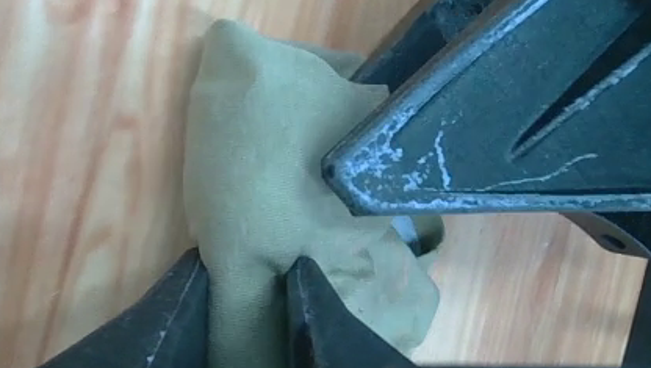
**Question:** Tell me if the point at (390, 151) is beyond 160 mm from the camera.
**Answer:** No

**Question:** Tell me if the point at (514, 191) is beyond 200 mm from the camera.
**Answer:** No

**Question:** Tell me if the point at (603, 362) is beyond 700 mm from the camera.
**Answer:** No

